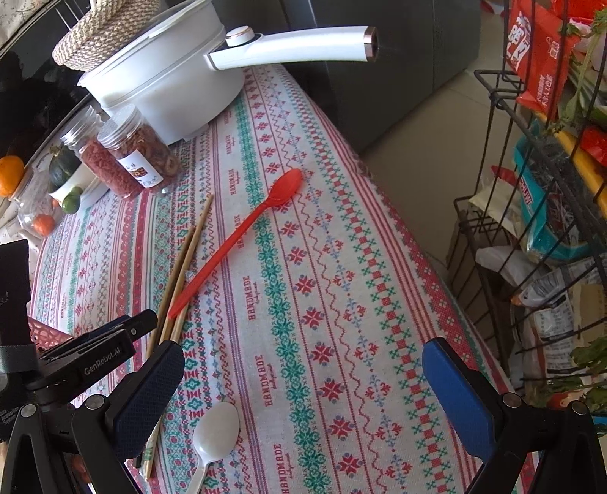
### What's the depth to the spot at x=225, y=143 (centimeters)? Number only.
34.5

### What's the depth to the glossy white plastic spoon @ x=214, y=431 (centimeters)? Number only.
18.4

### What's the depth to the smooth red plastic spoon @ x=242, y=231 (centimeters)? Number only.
25.9

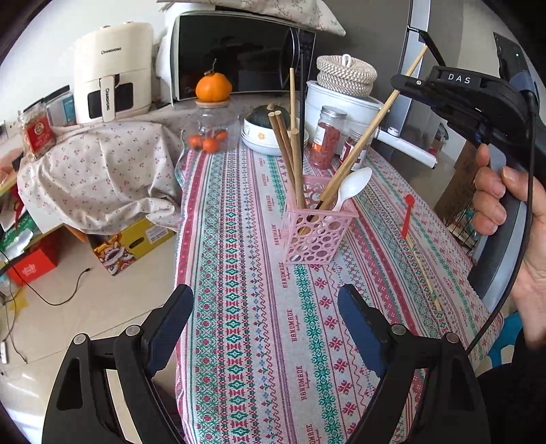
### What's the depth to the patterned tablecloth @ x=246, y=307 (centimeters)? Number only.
23.9

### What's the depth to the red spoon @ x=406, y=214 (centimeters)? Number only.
39.6

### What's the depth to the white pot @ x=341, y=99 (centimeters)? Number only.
41.5

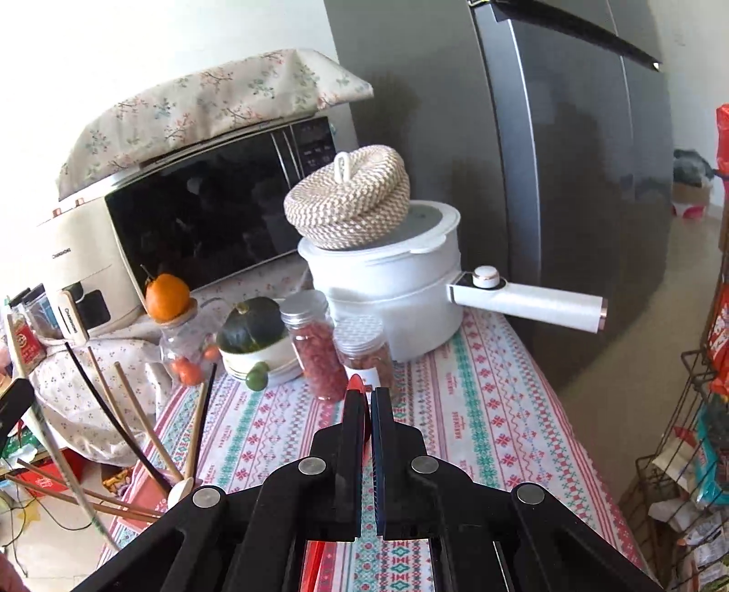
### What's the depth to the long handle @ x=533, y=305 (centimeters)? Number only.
37.6

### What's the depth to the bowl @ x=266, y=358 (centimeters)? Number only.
46.1

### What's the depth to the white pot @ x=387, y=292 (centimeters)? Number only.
41.9

